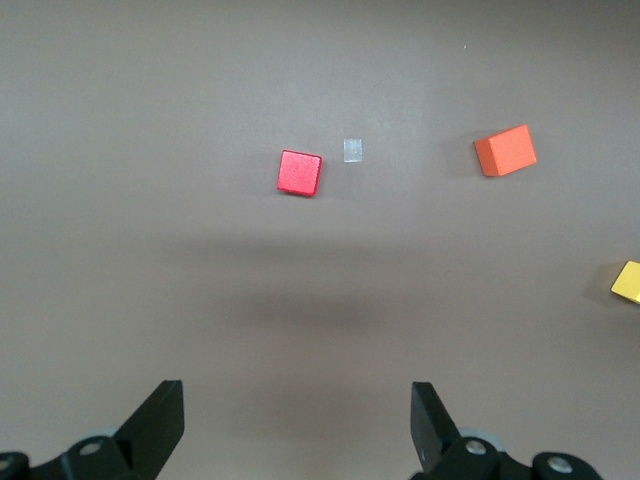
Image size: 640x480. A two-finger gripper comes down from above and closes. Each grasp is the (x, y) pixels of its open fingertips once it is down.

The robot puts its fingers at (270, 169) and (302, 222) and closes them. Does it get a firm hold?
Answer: No

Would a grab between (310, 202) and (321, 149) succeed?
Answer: Yes

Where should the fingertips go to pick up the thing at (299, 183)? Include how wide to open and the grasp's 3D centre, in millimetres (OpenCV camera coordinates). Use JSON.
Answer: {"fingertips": [[273, 168], [326, 178]], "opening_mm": 70, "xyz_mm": [-30, -93, 509]}

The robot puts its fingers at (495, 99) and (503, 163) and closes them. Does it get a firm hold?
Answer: No

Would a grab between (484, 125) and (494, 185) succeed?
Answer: Yes

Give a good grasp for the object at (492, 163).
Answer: [[495, 118], [514, 180]]

